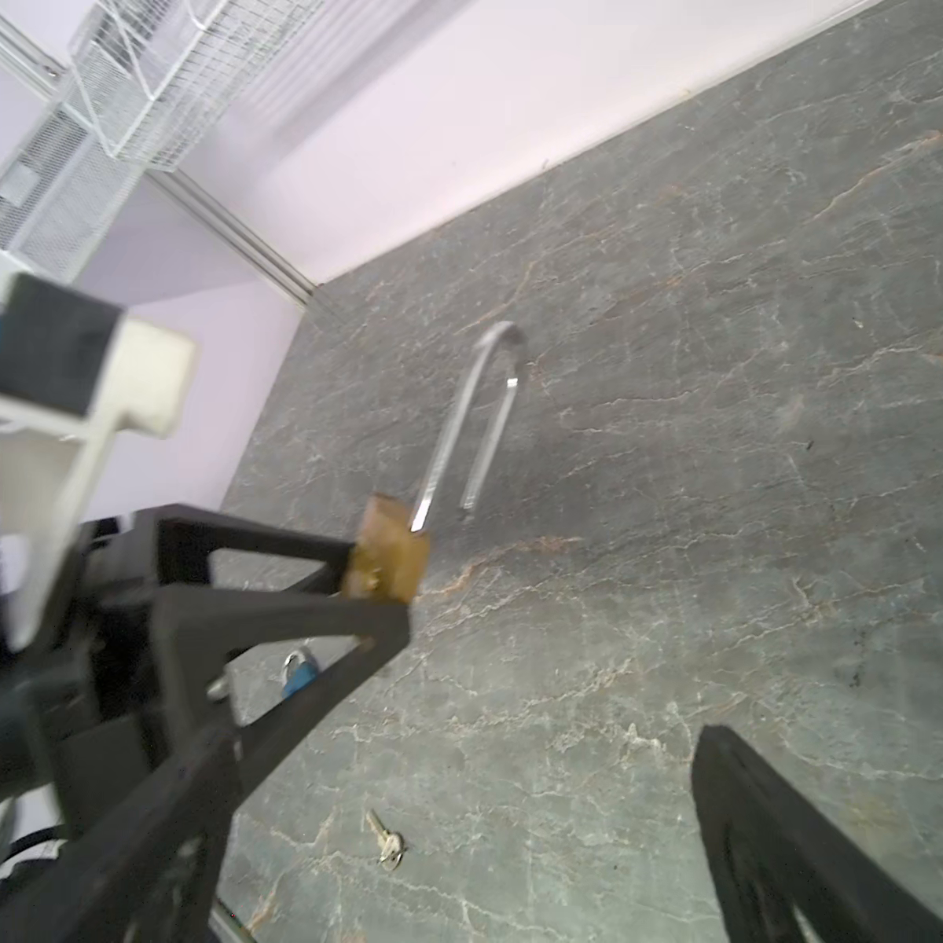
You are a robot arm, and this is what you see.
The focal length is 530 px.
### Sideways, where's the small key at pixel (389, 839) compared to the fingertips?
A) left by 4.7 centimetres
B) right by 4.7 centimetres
A

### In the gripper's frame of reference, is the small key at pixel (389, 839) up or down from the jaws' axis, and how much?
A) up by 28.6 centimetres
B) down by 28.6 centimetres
B

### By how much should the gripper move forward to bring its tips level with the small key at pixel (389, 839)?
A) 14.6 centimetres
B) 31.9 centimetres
A

